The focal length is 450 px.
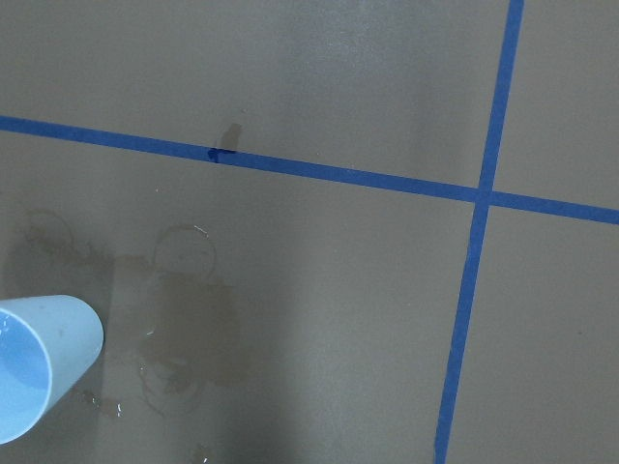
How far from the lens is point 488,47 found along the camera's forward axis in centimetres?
30.7

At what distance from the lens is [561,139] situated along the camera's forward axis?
1.017ft

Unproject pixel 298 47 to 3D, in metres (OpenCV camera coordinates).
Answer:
(-0.008, -0.126, 0.307)

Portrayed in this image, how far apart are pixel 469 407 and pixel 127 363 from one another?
0.248 m

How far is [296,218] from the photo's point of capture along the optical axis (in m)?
0.314

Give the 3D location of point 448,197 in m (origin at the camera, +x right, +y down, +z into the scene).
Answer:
(0.097, -0.023, 0.312)

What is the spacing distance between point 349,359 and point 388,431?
0.197 feet

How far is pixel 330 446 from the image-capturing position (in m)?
0.322

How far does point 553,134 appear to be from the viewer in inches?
12.20

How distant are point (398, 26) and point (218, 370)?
272 millimetres

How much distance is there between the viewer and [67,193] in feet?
1.026

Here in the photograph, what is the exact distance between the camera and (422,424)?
321 millimetres

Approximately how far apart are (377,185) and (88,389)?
9.97 inches

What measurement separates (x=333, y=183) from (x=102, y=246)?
0.169 meters

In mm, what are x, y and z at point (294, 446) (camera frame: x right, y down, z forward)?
(-11, 156, 322)

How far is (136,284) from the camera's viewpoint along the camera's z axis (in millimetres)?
316

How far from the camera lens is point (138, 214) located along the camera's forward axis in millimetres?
314

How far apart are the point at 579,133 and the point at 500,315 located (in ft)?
0.454
